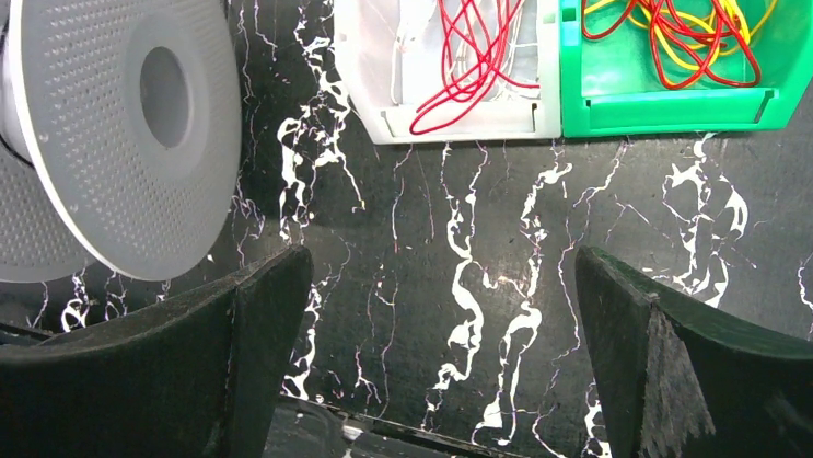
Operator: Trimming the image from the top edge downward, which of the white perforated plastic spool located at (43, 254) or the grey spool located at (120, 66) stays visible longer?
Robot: The white perforated plastic spool
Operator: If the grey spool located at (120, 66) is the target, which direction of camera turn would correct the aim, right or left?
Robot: Left
